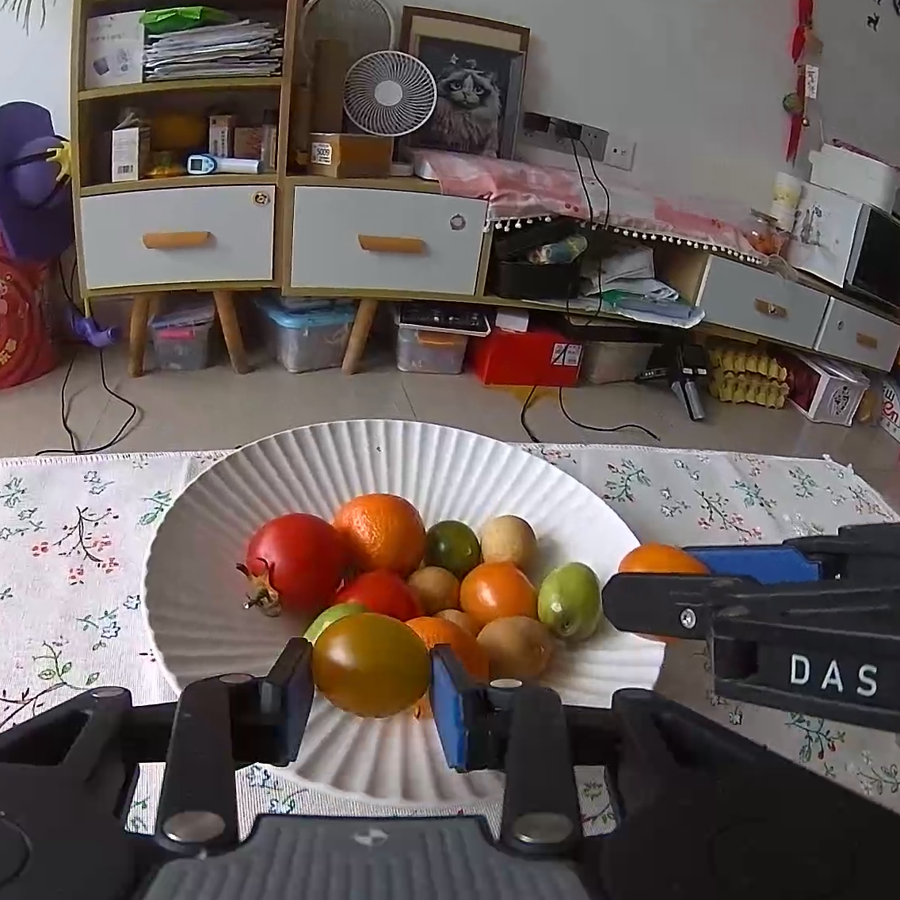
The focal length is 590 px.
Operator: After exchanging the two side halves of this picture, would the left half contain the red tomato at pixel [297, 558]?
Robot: no
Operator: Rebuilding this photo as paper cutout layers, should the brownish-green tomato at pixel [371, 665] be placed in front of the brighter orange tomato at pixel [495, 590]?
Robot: yes
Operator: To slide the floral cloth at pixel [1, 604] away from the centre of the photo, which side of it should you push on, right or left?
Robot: right
